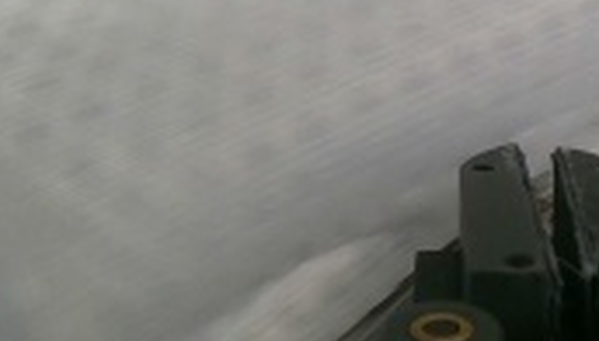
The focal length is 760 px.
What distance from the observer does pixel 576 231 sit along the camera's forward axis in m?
0.082

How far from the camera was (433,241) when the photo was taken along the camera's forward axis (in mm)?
144

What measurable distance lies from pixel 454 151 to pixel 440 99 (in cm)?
1.2

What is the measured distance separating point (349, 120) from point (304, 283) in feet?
0.123

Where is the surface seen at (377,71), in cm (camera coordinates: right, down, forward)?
(1.7, -2.1, 16.2)

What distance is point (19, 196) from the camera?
13.9 cm

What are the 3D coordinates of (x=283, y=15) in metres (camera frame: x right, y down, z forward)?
(-0.003, -0.034, 0.173)

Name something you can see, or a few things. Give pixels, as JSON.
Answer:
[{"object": "mesh", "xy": [249, 8]}]

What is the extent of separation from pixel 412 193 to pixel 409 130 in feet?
0.046

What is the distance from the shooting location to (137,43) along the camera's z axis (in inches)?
6.57

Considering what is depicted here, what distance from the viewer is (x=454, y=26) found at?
16.7 centimetres

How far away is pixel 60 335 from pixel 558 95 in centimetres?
11.0

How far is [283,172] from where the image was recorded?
0.147 metres

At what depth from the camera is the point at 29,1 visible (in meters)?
0.170

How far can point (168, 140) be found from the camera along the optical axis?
0.149 metres
